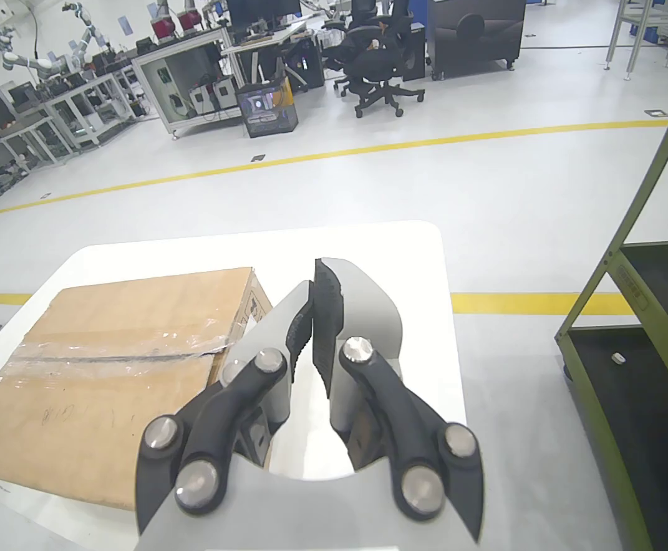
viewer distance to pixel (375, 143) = 2318 millimetres.
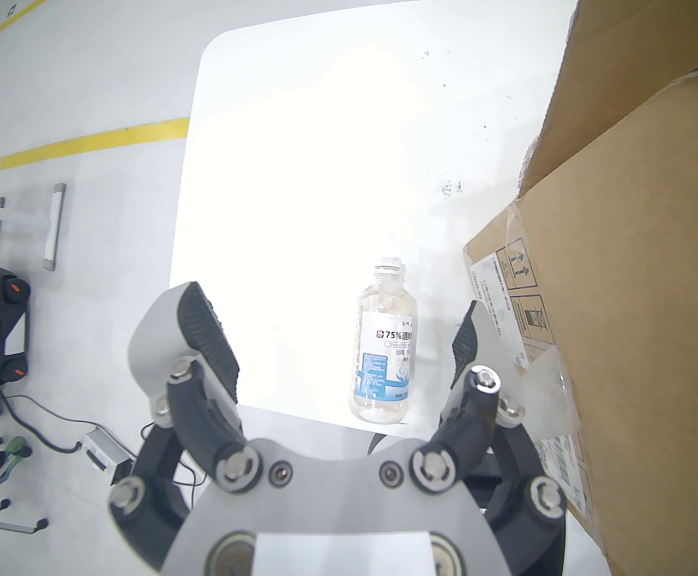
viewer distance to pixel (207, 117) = 406 millimetres.
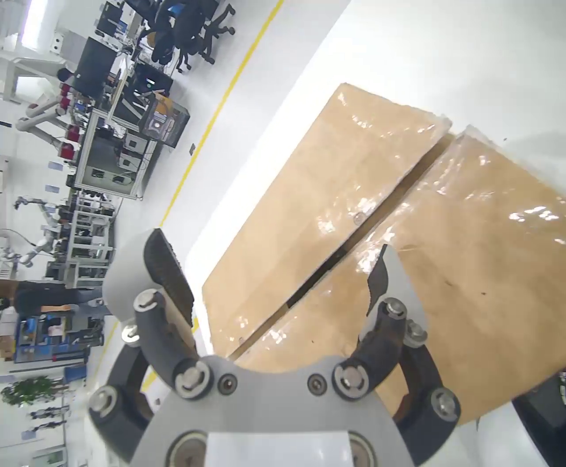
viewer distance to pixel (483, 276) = 113 millimetres.
